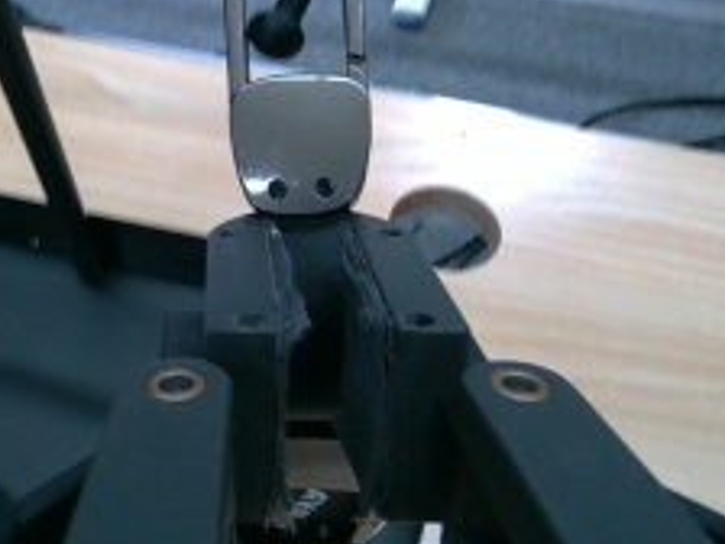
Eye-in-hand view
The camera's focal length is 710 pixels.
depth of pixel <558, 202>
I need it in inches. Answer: approximately 13.6 inches
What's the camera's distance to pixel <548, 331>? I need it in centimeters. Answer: approximately 30.2 centimeters
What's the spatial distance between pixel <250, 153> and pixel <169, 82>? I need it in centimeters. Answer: approximately 28.7 centimeters
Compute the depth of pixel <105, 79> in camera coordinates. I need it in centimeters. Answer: approximately 37.0 centimeters
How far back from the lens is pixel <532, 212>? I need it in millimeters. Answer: approximately 340 millimeters
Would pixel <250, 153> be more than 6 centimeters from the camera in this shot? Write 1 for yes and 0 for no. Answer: 1
